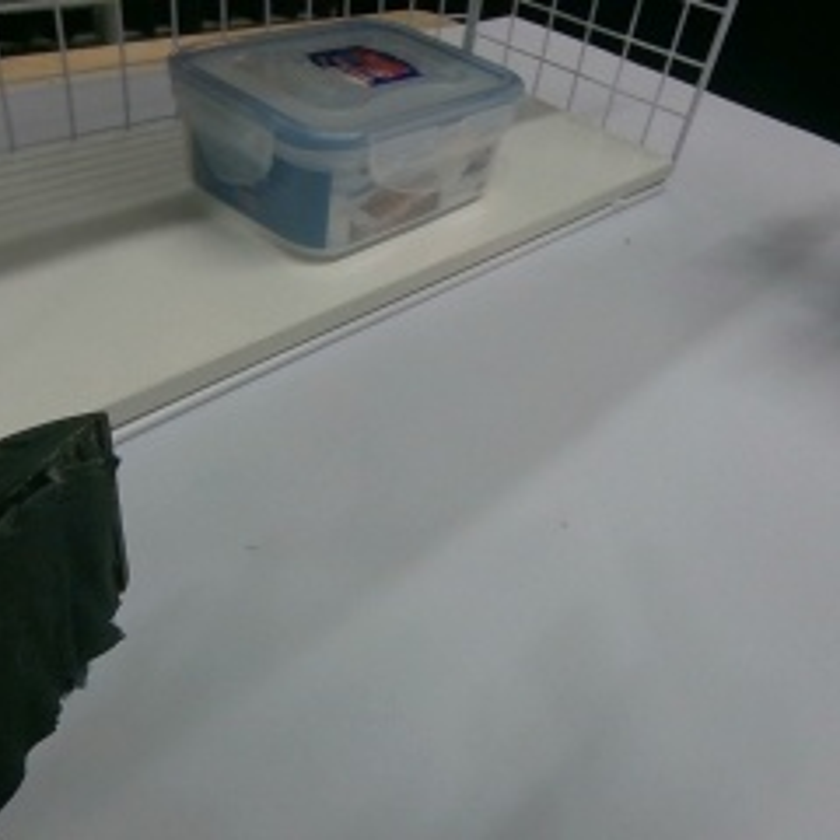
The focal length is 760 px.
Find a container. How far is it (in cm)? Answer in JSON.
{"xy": [355, 131], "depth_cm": 25.1}
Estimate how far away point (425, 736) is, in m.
0.171
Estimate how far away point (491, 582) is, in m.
0.205
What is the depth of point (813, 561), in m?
0.229
